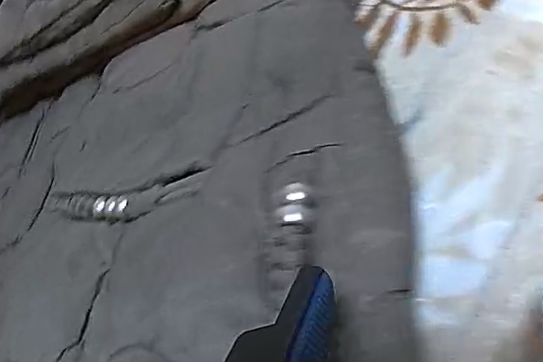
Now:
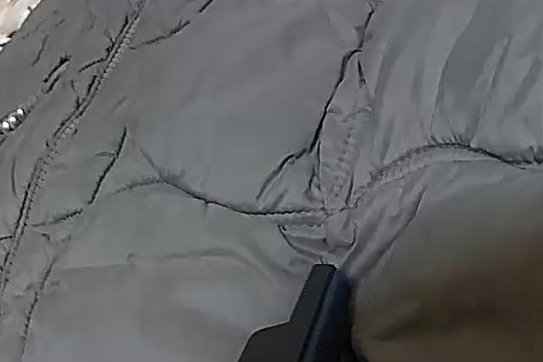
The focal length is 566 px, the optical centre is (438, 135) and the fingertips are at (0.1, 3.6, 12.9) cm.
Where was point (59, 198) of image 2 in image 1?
out of view
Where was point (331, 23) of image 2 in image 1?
[98, 247]
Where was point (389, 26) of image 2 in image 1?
[125, 253]
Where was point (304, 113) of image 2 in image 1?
[78, 316]
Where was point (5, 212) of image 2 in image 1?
out of view
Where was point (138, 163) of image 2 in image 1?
out of view
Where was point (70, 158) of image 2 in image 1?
out of view
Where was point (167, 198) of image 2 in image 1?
out of view
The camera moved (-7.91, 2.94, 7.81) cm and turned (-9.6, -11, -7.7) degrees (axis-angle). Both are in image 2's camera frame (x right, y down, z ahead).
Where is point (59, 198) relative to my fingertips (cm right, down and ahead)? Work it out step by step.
In image 1: out of view, so can't triangulate
Estimated depth ≈ 16.4 cm
Right of the camera ≈ -13.2 cm
Down from the camera ≈ 2.2 cm
From the fingertips = (right, down, depth) − fingertips = (-13.2, 2.2, 16.4) − (0.1, 3.6, 12.9) = (-13.3, -1.4, 3.5) cm
Between the fingers? no
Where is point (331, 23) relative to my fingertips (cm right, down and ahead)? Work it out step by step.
In image 1: (98, 247)
Lens distortion: too large to triangulate
Estimated depth ≈ 16.6 cm
Right of the camera = (x − centre x) × depth ÷ focal length = (331 − 438) × 16.6 ÷ 566 = -3.1 cm
Down from the camera = (y − centre y) × depth ÷ focal length = (23 − 135) × 16.6 ÷ 566 = -3.3 cm
From the fingertips = (right, down, depth) − fingertips = (-3.1, -3.3, 16.6) − (0.1, 3.6, 12.9) = (-3.2, -6.9, 3.7) cm
Between the fingers? no
